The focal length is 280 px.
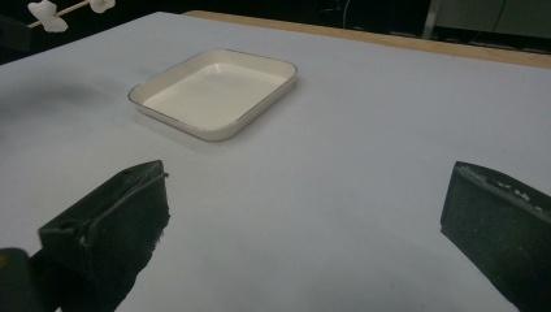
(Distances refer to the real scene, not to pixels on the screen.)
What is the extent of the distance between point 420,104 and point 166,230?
256mm

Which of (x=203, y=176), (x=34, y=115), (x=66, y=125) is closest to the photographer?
(x=203, y=176)

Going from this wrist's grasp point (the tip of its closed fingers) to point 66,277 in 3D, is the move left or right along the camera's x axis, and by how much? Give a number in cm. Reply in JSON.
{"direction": "left", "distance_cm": 5.0}

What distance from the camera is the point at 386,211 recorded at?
0.621 feet

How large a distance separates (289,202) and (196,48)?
342 mm

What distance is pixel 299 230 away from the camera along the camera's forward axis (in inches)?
7.25

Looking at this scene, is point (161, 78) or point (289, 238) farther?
point (161, 78)

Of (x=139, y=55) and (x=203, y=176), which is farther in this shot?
(x=139, y=55)

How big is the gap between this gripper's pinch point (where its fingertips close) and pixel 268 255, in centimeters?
8.2

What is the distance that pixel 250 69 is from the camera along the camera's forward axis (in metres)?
0.364

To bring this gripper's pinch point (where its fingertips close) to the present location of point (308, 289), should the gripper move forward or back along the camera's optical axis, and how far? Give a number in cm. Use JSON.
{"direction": "forward", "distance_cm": 4.3}

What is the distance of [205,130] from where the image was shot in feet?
0.809

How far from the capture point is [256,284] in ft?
0.525

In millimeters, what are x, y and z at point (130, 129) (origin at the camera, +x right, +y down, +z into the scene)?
(-147, -27, 287)

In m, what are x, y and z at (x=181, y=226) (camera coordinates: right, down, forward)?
(-0.064, 0.049, 0.193)

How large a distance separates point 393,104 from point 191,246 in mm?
228

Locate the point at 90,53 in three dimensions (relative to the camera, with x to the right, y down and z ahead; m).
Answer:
(-0.306, -0.169, 0.465)

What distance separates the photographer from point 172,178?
0.229 meters

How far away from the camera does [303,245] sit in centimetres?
17.6

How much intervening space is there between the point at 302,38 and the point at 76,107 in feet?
1.063

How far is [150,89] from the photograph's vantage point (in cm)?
32.8

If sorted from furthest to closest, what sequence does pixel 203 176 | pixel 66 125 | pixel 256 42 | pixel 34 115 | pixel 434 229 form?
pixel 256 42, pixel 34 115, pixel 66 125, pixel 203 176, pixel 434 229

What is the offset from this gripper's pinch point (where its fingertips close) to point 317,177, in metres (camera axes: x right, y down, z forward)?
(0.024, 0.010, 0.106)

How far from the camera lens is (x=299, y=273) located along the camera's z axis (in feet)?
0.533

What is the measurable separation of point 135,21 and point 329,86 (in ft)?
1.609

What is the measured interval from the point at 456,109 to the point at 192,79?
11.70 inches

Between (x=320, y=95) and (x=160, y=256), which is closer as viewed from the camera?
(x=160, y=256)
